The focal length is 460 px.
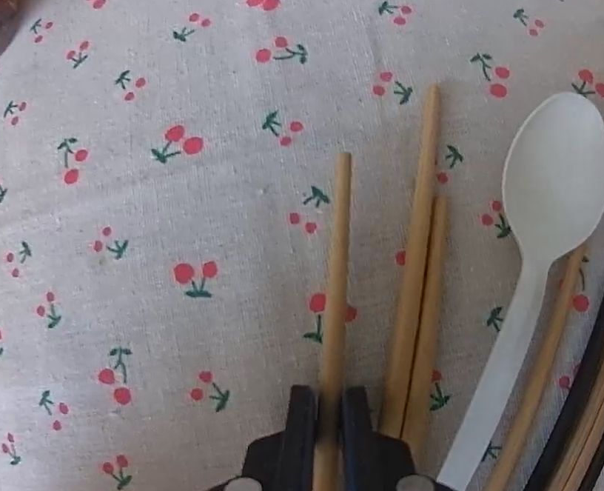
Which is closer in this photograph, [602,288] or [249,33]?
[602,288]

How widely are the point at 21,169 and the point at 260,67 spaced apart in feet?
0.31

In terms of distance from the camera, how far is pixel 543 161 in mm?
129

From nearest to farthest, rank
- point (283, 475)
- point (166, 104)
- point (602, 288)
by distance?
point (283, 475) → point (602, 288) → point (166, 104)

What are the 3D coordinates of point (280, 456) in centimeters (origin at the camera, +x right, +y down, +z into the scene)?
(-0.5, 4.3, 8.7)

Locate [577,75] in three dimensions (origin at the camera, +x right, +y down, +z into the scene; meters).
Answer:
(0.101, -0.067, 0.140)

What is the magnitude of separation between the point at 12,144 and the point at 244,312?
11.5 centimetres

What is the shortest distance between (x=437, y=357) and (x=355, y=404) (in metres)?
0.03

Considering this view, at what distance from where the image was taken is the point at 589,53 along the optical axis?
0.14 meters

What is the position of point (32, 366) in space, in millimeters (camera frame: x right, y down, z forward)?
(-94, 40, 134)

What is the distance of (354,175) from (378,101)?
2.7 centimetres

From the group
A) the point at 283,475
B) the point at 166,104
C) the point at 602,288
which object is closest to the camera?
the point at 283,475

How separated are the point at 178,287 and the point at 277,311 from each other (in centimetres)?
3.2

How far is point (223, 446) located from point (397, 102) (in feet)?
0.40

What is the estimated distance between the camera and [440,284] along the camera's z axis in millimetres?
131

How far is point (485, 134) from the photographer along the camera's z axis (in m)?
0.14

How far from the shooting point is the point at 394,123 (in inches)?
5.54

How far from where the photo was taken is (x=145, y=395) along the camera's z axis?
0.429ft

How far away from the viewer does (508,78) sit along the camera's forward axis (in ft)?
0.46

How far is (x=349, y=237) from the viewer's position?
5.25 inches

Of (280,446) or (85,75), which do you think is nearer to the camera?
(280,446)

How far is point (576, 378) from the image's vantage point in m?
0.12

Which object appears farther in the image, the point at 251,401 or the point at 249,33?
the point at 249,33
